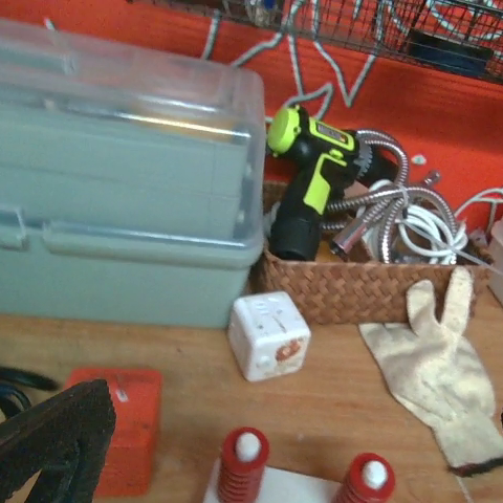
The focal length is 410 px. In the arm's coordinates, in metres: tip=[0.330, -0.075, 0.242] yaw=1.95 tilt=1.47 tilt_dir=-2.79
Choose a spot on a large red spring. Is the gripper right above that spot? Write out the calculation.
Large red spring: pixel (240, 477)
Spot straight below the gripper: below the image
Gap right in the image ≈ -0.007 m
Gap up in the image ≈ 0.074 m
Image right, in the arm's axes = (cos(yaw), sin(yaw)) = (cos(1.95), sin(1.95)) = (-0.370, 0.929)
Image up, in the arm's axes = (-sin(yaw), cos(yaw)) = (-0.929, -0.370)
Move = gap right × image right + gap up × image up = -0.007 × (-0.370, 0.929) + 0.074 × (-0.929, -0.370) = (-0.066, -0.034) m
Goal = tip + move = (0.330, -0.075) + (-0.066, -0.034) = (0.264, -0.109) m
Distance to move = √((-0.066)² + (-0.034)²) = 0.074 m
Lined up (within 0.02 m)? 0.074 ≥ 0.02, so no
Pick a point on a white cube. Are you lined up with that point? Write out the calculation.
White cube: pixel (268, 330)
Spot straight below the gripper: below the image
Gap right in the image ≈ -0.001 m
Gap up in the image ≈ 0.201 m
Image right, in the arm's axes = (cos(yaw), sin(yaw)) = (cos(1.95), sin(1.95)) = (-0.370, 0.929)
Image up, in the arm's axes = (-sin(yaw), cos(yaw)) = (-0.929, -0.370)
Move = gap right × image right + gap up × image up = -0.001 × (-0.370, 0.929) + 0.201 × (-0.929, -0.370) = (-0.186, -0.075) m
Goal = tip + move = (0.330, -0.075) + (-0.186, -0.075) = (0.144, -0.150) m
Distance to move = √((-0.186)² + (-0.075)²) = 0.201 m
Lined up (within 0.02 m)? 0.201 ≥ 0.02, so no
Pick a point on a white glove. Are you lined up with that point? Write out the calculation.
White glove: pixel (436, 376)
Spot straight below the gripper: below the image
Gap right in the image ≈ 0.169 m
Gap up in the image ≈ 0.214 m
Image right, in the arm's axes = (cos(yaw), sin(yaw)) = (cos(1.95), sin(1.95)) = (-0.370, 0.929)
Image up, in the arm's axes = (-sin(yaw), cos(yaw)) = (-0.929, -0.370)
Move = gap right × image right + gap up × image up = 0.169 × (-0.370, 0.929) + 0.214 × (-0.929, -0.370) = (-0.261, 0.078) m
Goal = tip + move = (0.330, -0.075) + (-0.261, 0.078) = (0.069, 0.003) m
Distance to move = √((-0.261)² + 0.078²) = 0.272 m
Lined up (within 0.02 m)? 0.272 ≥ 0.02, so no
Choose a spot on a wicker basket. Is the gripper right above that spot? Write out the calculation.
Wicker basket: pixel (358, 290)
Spot straight below the gripper: below the image
Gap right in the image ≈ 0.086 m
Gap up in the image ≈ 0.276 m
Image right, in the arm's axes = (cos(yaw), sin(yaw)) = (cos(1.95), sin(1.95)) = (-0.370, 0.929)
Image up, in the arm's axes = (-sin(yaw), cos(yaw)) = (-0.929, -0.370)
Move = gap right × image right + gap up × image up = 0.086 × (-0.370, 0.929) + 0.276 × (-0.929, -0.370) = (-0.288, -0.022) m
Goal = tip + move = (0.330, -0.075) + (-0.288, -0.022) = (0.042, -0.097) m
Distance to move = √((-0.288)² + (-0.022)²) = 0.289 m
Lined up (within 0.02 m)? 0.289 ≥ 0.02, so no
